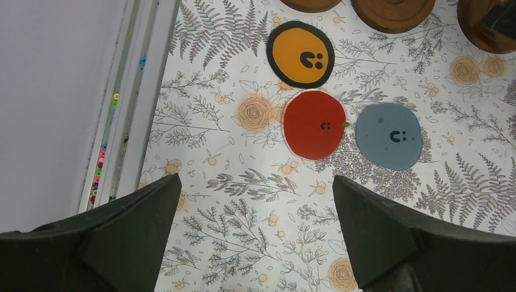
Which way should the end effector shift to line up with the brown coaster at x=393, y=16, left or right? right
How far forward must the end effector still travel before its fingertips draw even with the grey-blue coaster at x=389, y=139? approximately 13.6 centimeters
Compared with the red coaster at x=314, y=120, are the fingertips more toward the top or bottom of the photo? bottom
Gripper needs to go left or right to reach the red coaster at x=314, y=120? right
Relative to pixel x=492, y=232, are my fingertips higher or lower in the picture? higher
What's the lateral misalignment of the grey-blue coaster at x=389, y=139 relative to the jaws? right: 16.5 centimeters
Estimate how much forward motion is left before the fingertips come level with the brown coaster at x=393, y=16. approximately 26.0 centimeters
